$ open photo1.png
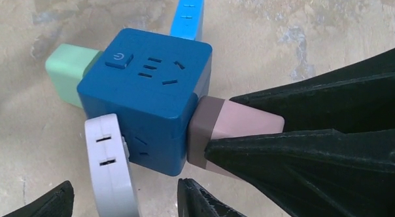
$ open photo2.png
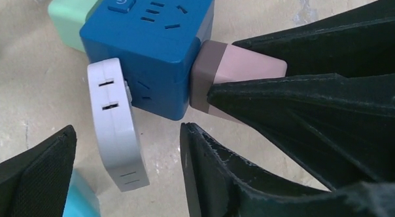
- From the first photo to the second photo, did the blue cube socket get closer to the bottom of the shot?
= no
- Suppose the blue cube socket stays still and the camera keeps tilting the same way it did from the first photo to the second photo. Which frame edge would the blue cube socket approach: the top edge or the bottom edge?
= the top edge
